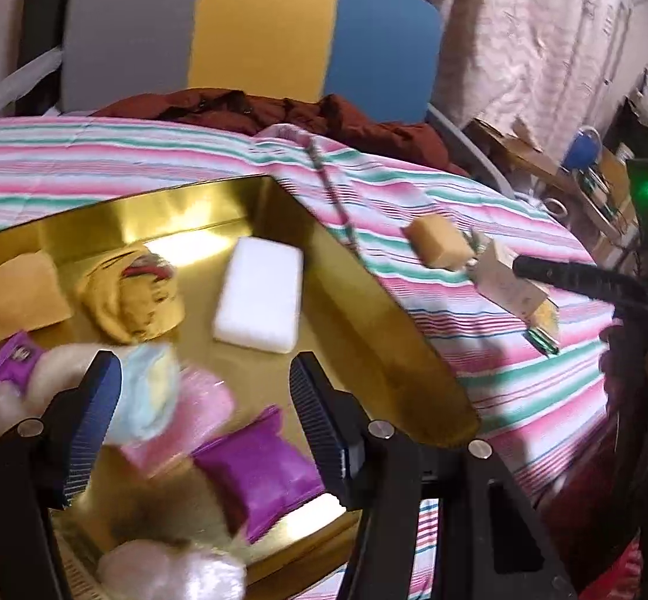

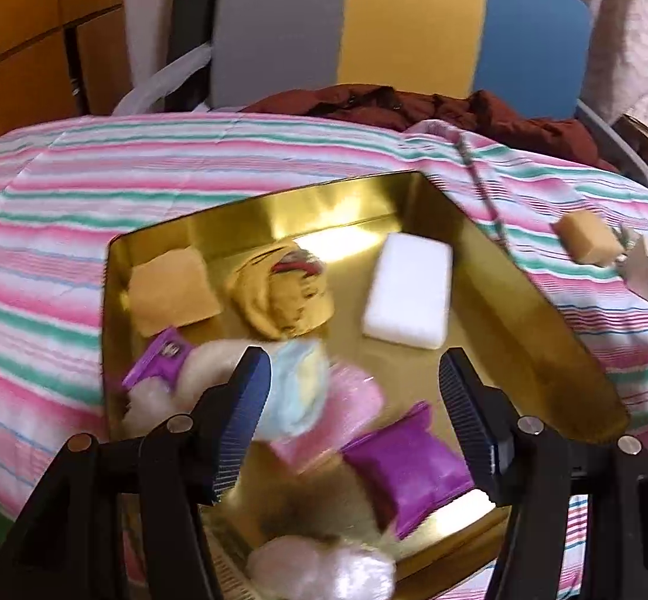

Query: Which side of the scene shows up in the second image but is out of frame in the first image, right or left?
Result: Left
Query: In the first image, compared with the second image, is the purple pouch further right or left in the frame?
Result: Left
